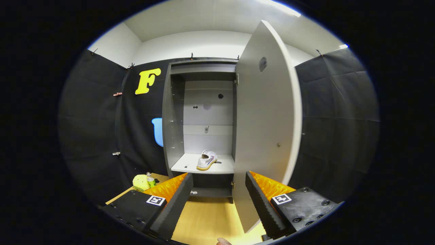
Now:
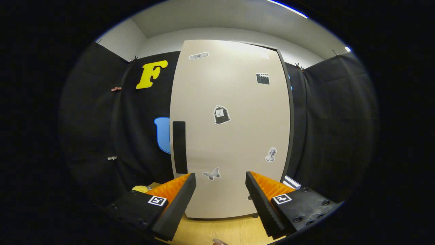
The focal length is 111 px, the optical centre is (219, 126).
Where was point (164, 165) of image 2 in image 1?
[161, 158]
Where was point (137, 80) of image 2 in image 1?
[135, 86]
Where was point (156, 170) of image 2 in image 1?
[154, 164]
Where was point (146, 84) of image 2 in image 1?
[143, 90]
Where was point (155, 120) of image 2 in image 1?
[153, 120]
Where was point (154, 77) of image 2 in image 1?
[150, 84]
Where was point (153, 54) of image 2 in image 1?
[147, 62]
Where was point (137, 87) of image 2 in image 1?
[136, 92]
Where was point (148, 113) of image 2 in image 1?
[146, 114]
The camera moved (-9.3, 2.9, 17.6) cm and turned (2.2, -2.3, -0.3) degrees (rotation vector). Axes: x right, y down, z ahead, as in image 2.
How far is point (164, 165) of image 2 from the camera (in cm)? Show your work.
Same point in image 1: (161, 158)
Lens distortion: too large to triangulate
Depth ≈ 70.9 cm
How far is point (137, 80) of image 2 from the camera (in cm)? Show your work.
Same point in image 1: (135, 86)
Lens distortion: too large to triangulate
Depth ≈ 71.4 cm
